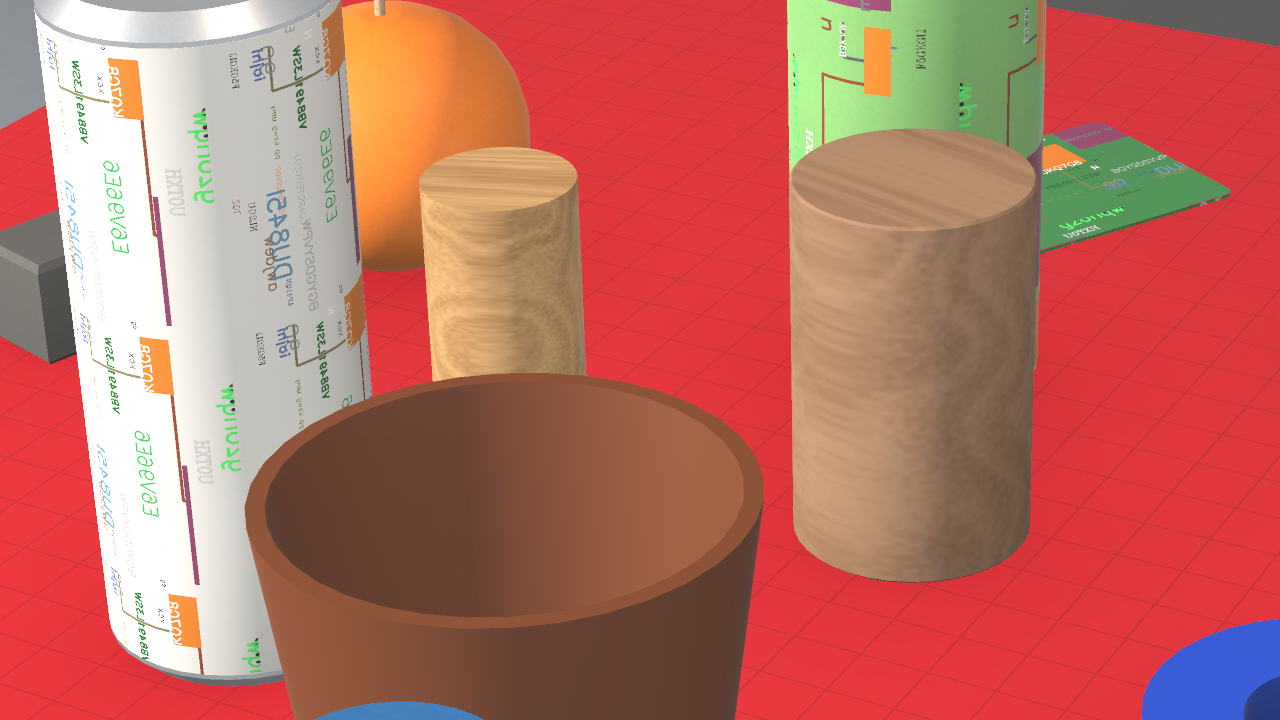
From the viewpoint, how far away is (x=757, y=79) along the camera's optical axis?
0.875 meters

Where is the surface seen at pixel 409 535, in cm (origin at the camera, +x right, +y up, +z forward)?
(-3.7, -2.8, 53.2)

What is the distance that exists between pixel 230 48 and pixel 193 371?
6.1cm

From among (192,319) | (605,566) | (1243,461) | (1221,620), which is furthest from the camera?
(1243,461)

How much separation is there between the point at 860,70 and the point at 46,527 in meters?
0.189

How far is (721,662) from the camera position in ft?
1.607

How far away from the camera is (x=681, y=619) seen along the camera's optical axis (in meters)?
0.474

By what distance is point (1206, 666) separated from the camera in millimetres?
578

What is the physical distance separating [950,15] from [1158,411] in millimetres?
104

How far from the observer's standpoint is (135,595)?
612mm

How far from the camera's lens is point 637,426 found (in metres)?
0.525

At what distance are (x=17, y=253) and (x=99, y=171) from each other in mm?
169

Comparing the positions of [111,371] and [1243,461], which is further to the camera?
[1243,461]

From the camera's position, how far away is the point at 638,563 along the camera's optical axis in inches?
20.96

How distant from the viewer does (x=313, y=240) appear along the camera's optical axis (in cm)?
58.3

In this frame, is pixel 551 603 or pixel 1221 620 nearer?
pixel 551 603

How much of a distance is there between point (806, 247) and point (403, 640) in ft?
0.593

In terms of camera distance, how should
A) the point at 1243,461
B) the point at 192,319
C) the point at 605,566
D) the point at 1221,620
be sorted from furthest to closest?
1. the point at 1243,461
2. the point at 1221,620
3. the point at 192,319
4. the point at 605,566

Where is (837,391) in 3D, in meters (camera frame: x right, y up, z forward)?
(0.038, -0.006, 0.630)

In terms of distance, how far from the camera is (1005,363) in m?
0.629

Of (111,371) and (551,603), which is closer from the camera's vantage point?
(551,603)

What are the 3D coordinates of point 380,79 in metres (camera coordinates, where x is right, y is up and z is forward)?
(-0.058, 0.063, 0.741)

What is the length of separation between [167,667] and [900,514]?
0.142 m
